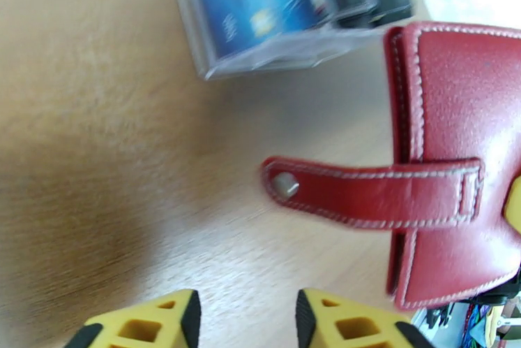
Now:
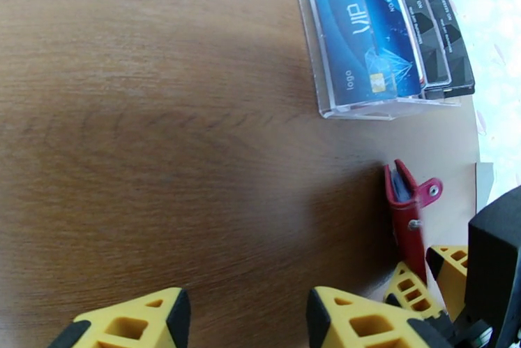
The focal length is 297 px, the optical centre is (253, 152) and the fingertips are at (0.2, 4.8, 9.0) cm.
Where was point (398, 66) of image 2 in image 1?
out of view
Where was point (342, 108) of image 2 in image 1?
[223, 63]
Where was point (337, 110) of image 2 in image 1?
[218, 66]
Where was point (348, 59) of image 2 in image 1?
[223, 5]
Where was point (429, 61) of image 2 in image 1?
out of view
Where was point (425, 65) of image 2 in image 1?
out of view
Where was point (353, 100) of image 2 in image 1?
[234, 51]
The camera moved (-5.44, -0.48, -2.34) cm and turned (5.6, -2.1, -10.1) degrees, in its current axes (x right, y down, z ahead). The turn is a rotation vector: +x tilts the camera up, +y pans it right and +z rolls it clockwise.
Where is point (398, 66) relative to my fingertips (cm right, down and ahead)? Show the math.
In image 1: out of view, so can't triangulate
Depth by eye ≈ 15.1 cm
Right of the camera ≈ 8.5 cm
Down from the camera ≈ -5.0 cm
Offset = (right, down, depth) − fingertips = (8.5, -5.0, 15.1) − (0.2, 4.8, 9.0) = (8.3, -9.8, 6.1) cm
Is that point where the fingertips would close? no
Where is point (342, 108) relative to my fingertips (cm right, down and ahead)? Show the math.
In image 1: (223, 63)
Lens distortion: small
Without the rotation = (223, 63) rotated by (-5.6, 2.1, 10.1) degrees = (248, 91)
Disparity in x = 248 − 342 = -94 px
Pixels from centre = 248 − 253 = -5 px
Depth = (focal length × move right − pixels from centre × move ahead) ÷ disparity = (297 × (-5.44) − (-5) × (-2.34)) ÷ (-94) = (-1615.68 − 11.7) ÷ (-94) = -1627.38 ÷ (-94) = 17.3 cm
Right of the camera ≈ 5.5 cm
Down from the camera ≈ -2.6 cm
Offset = (right, down, depth) − fingertips = (5.5, -2.6, 17.3) − (0.2, 4.8, 9.0) = (5.3, -7.4, 8.3) cm
Is that point where the fingertips would close? no
